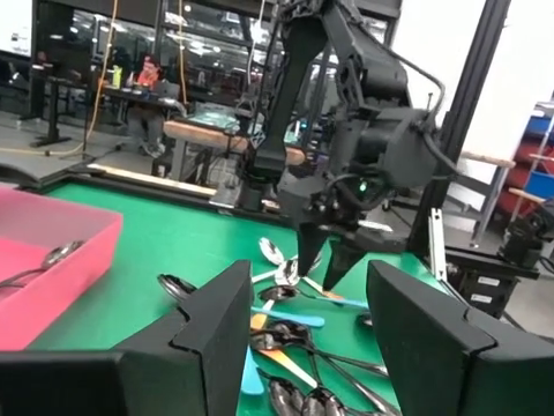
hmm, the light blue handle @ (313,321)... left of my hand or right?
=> For the light blue handle @ (313,321), it's right.
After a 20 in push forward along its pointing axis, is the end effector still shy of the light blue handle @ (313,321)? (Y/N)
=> N.
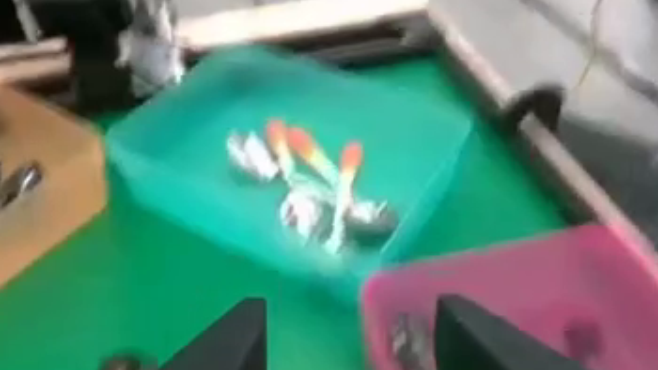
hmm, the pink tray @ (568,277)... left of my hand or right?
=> For the pink tray, it's right.
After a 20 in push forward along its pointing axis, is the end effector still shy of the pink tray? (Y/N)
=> N.
